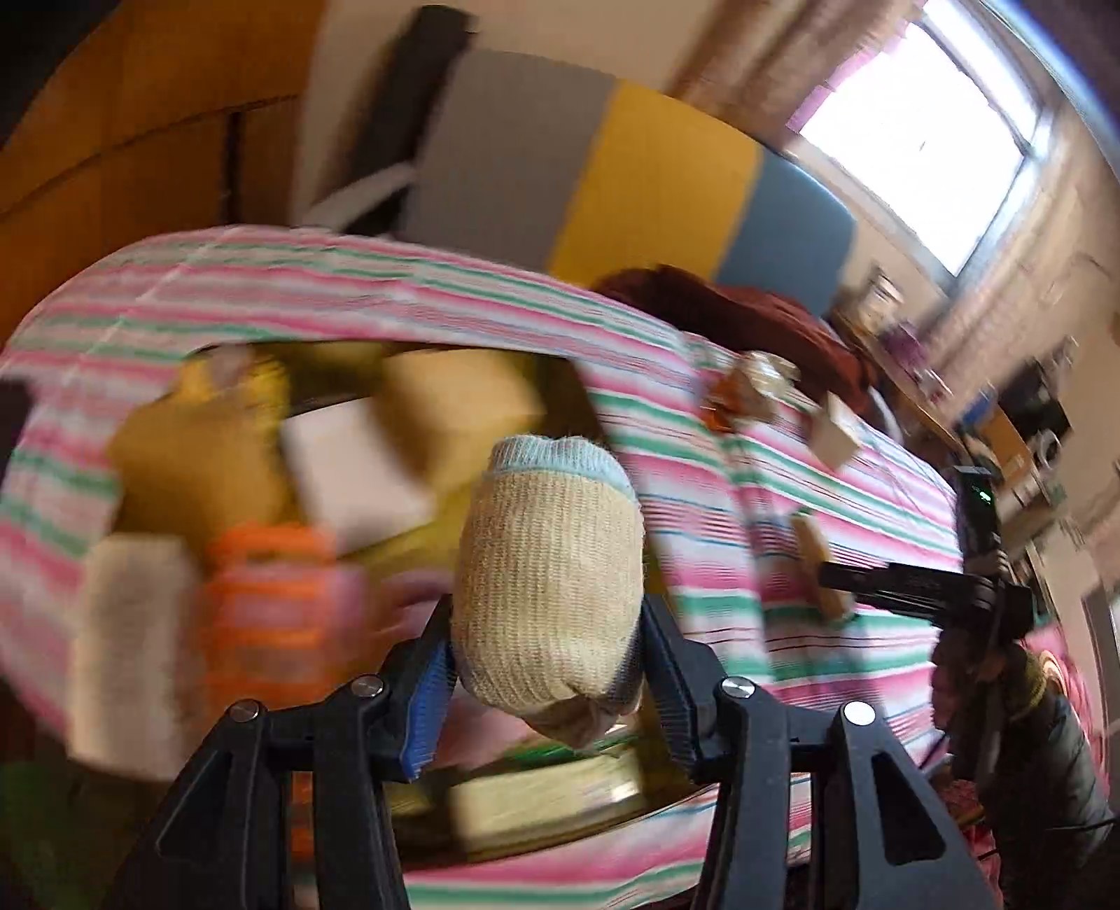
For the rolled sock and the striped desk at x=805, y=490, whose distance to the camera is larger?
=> striped desk
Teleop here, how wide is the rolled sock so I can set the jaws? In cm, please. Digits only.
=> 4.7
